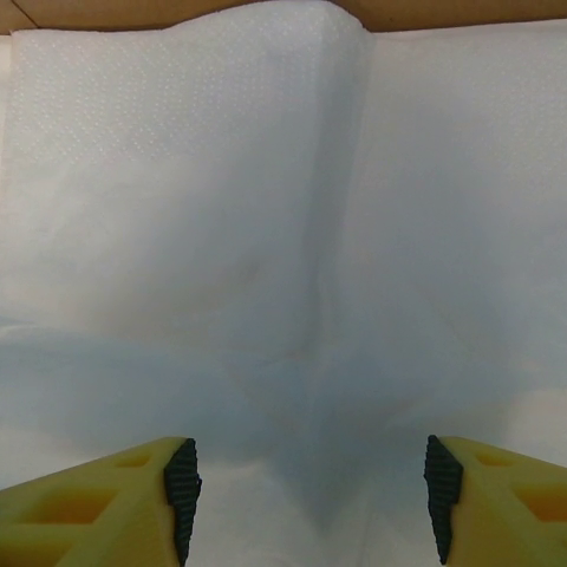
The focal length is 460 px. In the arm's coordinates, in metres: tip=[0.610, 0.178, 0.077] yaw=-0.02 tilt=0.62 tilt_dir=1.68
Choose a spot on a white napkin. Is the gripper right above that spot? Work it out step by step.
White napkin: at (306, 242)
Spot straight below the gripper: (316, 448)
Error right in the image ≈ -0.002 m
Error up in the image ≈ 0.047 m
Image right, in the arm's axes = (cos(yaw), sin(yaw)) = (cos(-0.02), sin(-0.02)) = (1.000, -0.020)
Image up, in the arm's axes = (-sin(yaw), cos(yaw)) = (0.020, 1.000)
Move = error right × image right + error up × image up = -0.002 × (1.000, -0.020) + 0.047 × (0.020, 1.000) = (-0.001, 0.047) m
Target = tip + move = (0.610, 0.178) + (-0.001, 0.047) = (0.609, 0.225) m
Length of the move = √((-0.001)² + 0.047²) = 0.047 m
Lined up (within 0.02 m)? 0.047 ≥ 0.02, so no
